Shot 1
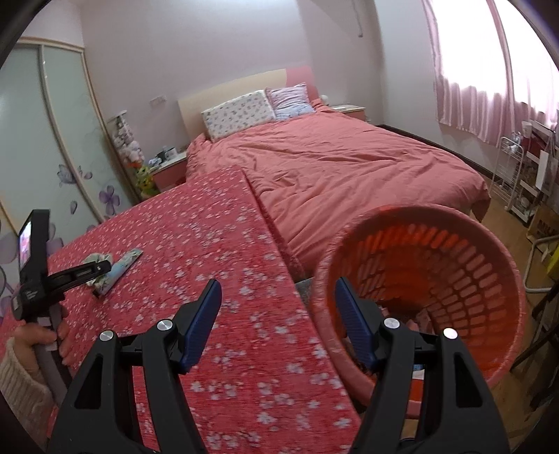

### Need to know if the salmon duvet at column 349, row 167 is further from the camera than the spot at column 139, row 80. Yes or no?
no

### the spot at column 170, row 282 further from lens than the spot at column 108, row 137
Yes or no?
no

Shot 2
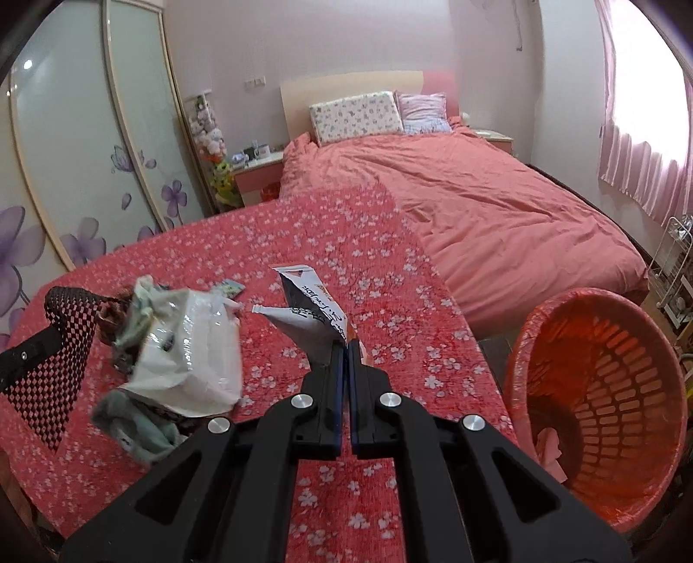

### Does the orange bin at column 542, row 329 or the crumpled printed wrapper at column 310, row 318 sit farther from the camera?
the orange bin

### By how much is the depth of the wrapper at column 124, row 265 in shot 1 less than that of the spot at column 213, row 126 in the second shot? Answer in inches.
54.5 in

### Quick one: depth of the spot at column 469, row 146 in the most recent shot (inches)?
57.2 in

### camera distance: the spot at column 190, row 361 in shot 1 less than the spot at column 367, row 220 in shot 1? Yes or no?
yes

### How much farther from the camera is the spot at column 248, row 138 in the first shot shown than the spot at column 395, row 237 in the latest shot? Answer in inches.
53.4 in

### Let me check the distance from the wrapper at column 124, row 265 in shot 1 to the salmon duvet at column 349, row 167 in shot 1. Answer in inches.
36.1 in

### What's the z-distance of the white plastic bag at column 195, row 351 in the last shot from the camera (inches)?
6.8 in

